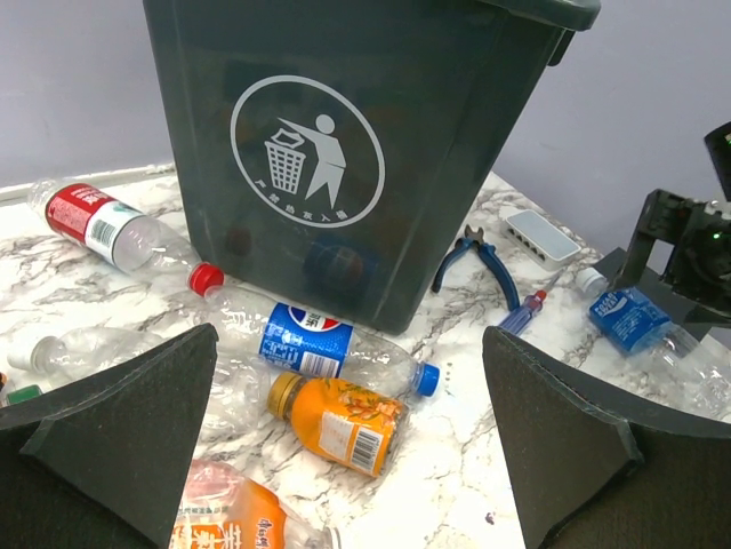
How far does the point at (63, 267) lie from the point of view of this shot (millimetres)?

472

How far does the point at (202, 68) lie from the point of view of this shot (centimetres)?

32.9

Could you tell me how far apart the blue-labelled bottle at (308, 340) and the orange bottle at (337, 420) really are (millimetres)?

83

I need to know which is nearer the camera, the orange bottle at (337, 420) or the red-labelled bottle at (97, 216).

orange bottle

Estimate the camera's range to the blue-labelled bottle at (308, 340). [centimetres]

40.6

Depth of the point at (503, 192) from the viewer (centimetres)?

76.6

